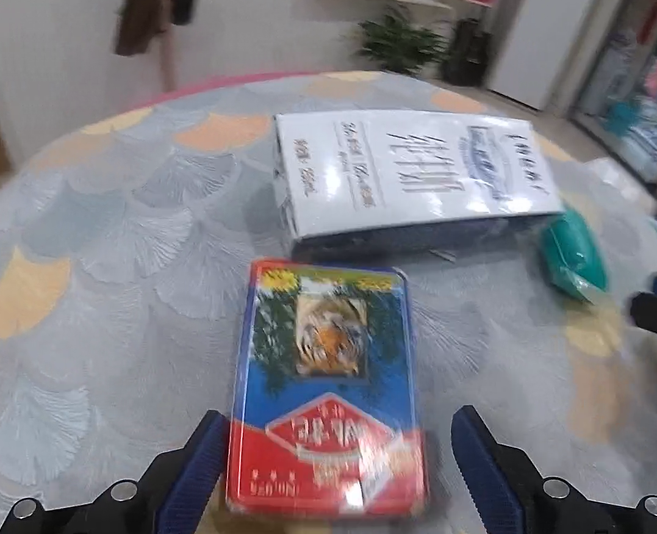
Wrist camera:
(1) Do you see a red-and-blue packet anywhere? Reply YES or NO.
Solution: YES
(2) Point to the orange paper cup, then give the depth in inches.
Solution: not in view
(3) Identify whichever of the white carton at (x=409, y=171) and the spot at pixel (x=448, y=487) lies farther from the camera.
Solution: white carton at (x=409, y=171)
